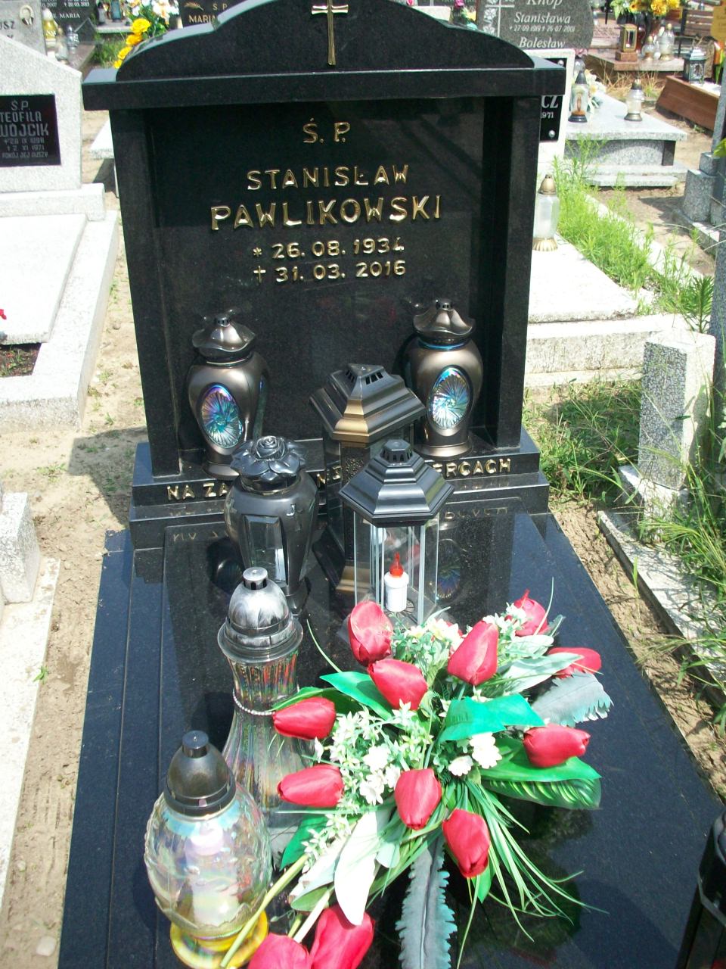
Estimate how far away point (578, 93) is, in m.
6.24
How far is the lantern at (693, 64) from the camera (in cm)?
805.0
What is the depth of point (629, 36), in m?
9.44
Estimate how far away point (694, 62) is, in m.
7.98
